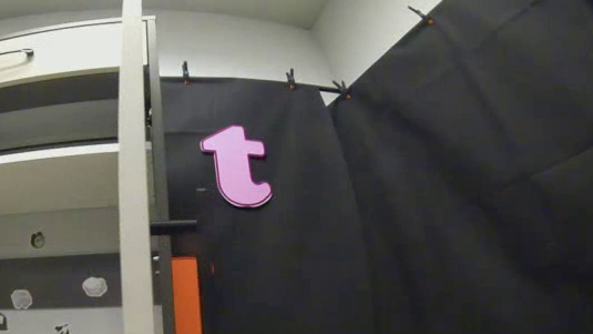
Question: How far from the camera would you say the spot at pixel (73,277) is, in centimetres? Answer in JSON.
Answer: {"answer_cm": 56.0}

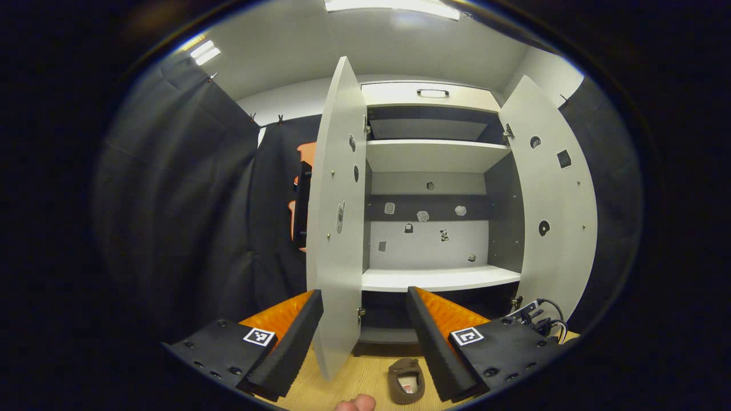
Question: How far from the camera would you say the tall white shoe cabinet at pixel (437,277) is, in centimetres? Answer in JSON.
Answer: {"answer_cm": 50.3}

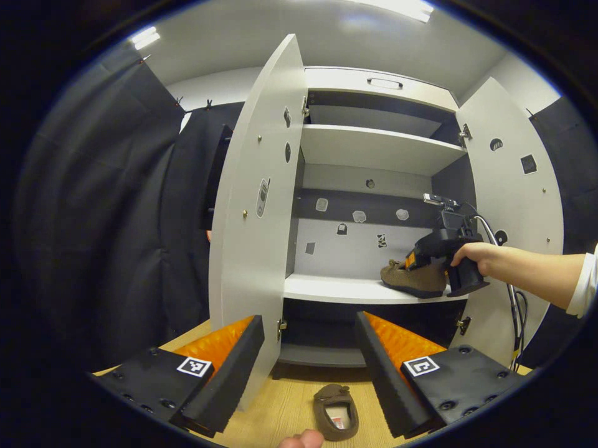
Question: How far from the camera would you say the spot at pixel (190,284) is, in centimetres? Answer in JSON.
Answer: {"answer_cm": 94.7}

